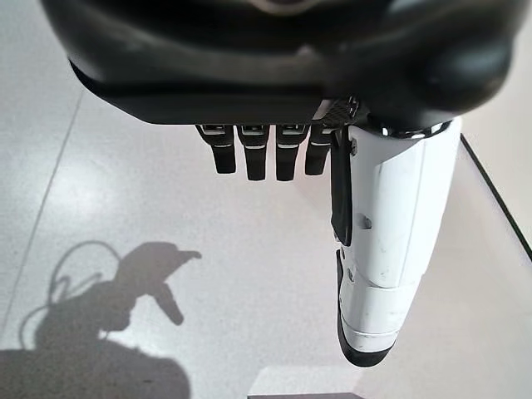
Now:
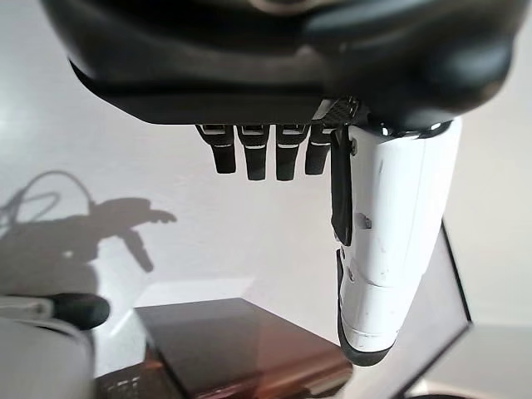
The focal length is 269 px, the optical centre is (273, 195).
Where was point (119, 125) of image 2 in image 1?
[239, 200]
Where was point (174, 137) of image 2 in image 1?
[286, 208]
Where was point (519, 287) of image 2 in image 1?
out of view
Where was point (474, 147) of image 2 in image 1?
out of view
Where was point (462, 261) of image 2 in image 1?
out of view
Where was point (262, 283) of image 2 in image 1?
[388, 379]
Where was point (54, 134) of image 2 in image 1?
[188, 210]
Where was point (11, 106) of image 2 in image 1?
[155, 186]
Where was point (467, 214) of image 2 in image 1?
out of view
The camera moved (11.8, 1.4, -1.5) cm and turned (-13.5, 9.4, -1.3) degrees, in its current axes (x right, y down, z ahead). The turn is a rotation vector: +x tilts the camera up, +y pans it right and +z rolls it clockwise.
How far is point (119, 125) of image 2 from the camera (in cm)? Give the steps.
Same point in image 1: (239, 200)
Lens distortion: small
Corrected for the turn = (239, 200) rotated by (13.5, -9.4, 1.3) degrees = (192, 133)
Disparity in x = 192 - 119 = 73 px
Pixels from centre = 192 - 273 = -81 px
Depth = (focal length · move right - pixels from centre · move ahead) / disparity = (269 · 11.8 - (-81) · (-1.5)) / 73 = (3174.2 - 121.5) / 73 = 3052.7 / 73 = 41.8 cm
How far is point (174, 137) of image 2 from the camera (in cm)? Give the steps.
Same point in image 1: (286, 208)
Lens distortion: small
Corrected for the turn = (286, 208) rotated by (13.5, -9.4, 1.3) degrees = (242, 144)
Disparity in x = 242 - 174 = 68 px
Pixels from centre = 242 - 273 = -31 px
Depth = (focal length · move right - pixels from centre · move ahead) / disparity = (269 · 11.8 - (-31) · (-1.5)) / 68 = (3174.2 - 46.5) / 68 = 3127.7 / 68 = 46.0 cm
